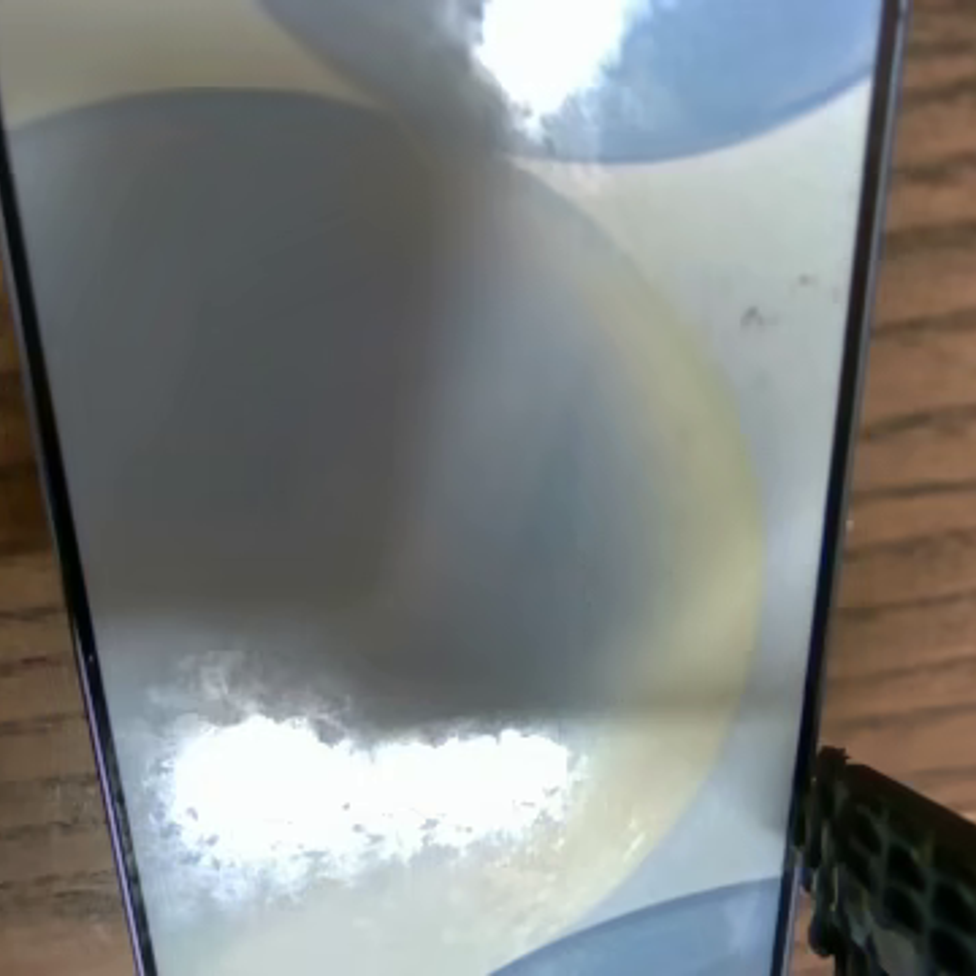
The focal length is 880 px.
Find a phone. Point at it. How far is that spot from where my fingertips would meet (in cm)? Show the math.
Where the fingertips would meet: pixel (386, 801), depth: about 9.5 cm
Phone: pixel (437, 245), depth: about 7.2 cm
Ahead = object depth - fingertip depth = 7.2 - 9.5 = -2.3 cm
Right of the fingertips: about 0.4 cm
Down from the fingertips: about -5.4 cm
Total distance = sqrt(ahead^2 + right^2 + down^2) = sqrt((-2.3)^2 + 0.4^2 + (-5.4)^2) = 5.9 cm
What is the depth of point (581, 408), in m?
0.078
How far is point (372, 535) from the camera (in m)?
0.081
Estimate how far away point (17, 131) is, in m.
0.068
